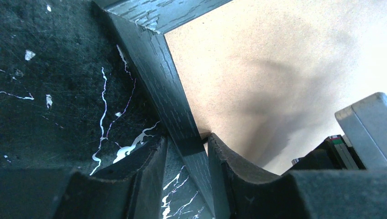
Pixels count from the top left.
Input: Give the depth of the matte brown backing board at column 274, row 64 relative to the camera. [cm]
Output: About 14.9 cm.
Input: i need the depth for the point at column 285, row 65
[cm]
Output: About 15.6 cm from the camera.
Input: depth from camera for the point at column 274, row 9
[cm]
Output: About 12.1 cm from the camera.
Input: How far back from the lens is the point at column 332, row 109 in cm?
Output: The point at column 332, row 109 sits about 24.3 cm away.
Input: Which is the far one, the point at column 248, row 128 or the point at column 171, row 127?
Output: The point at column 248, row 128 is farther.
